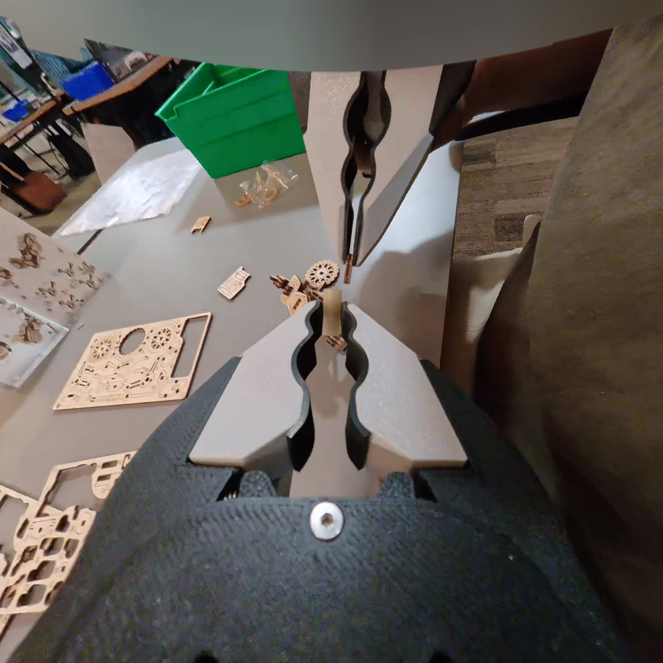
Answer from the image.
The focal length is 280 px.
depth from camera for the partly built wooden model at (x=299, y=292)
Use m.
Roughly 0.206 metres.

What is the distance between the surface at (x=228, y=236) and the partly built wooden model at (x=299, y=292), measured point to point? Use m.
Somewhere around 0.207 metres.

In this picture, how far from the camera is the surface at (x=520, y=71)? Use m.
The depth is 0.216 metres.

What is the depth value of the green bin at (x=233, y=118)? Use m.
The camera is 0.375 metres from the green bin at (x=233, y=118).

